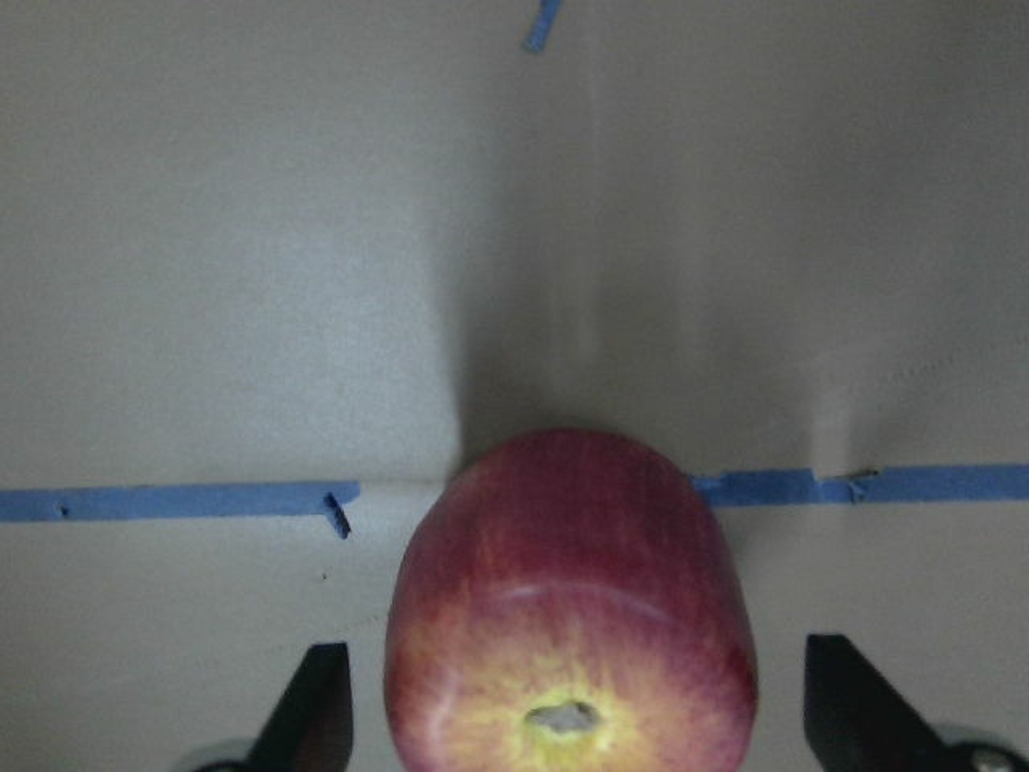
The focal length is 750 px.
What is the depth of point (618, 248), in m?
0.159
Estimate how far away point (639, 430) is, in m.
0.175
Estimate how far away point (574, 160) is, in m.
0.152
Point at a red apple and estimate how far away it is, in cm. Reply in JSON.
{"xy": [569, 631], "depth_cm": 12.5}
